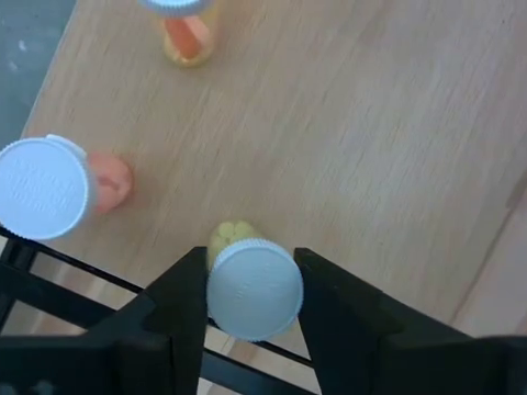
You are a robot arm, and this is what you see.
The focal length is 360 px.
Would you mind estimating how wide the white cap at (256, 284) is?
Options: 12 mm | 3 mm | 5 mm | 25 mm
25 mm
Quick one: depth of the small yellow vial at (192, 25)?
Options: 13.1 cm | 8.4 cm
13.1 cm
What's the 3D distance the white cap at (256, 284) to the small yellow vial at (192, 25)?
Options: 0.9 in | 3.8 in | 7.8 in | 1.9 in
3.8 in
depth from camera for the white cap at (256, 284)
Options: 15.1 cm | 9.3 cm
9.3 cm
